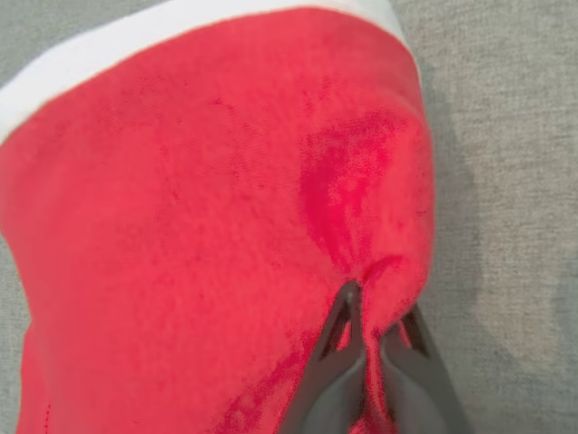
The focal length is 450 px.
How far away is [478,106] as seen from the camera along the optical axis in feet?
0.421

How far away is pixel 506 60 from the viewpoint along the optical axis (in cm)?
12.8

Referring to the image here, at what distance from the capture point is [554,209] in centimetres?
11.2

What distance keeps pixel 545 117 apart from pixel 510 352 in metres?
0.066

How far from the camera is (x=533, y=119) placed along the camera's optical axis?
12.0cm

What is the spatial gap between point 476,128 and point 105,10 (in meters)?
0.177

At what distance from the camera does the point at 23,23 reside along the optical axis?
0.249m

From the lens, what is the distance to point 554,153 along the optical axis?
115 millimetres

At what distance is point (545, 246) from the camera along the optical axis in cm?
11.2

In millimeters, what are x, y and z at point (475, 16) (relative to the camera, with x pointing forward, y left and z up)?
(135, -57, 62)

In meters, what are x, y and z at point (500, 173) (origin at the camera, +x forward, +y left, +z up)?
(0.121, -0.060, 0.013)

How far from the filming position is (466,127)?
0.422 feet

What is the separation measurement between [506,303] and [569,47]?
75mm

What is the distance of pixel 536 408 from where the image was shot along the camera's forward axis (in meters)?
0.105

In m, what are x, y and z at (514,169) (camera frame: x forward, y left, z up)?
(0.120, -0.063, 0.014)

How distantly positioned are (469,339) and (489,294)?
0.045ft
